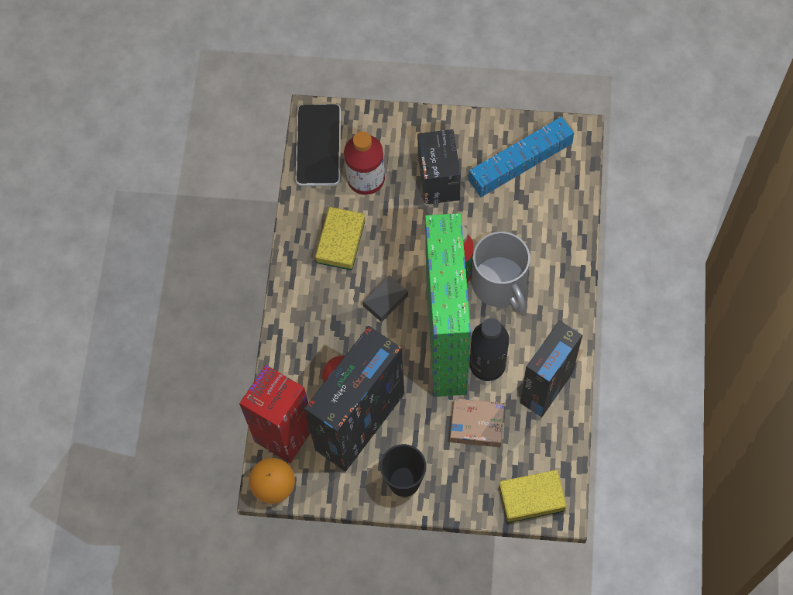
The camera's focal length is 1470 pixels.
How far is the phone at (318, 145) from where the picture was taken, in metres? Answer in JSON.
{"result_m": 2.5}
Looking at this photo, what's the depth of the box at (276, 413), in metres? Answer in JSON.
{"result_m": 2.2}
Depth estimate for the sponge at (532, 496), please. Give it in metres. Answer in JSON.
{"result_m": 2.3}
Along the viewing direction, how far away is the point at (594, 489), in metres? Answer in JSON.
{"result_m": 2.9}
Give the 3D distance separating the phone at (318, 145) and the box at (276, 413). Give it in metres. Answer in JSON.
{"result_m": 0.6}
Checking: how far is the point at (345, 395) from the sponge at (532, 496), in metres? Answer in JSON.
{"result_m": 0.4}
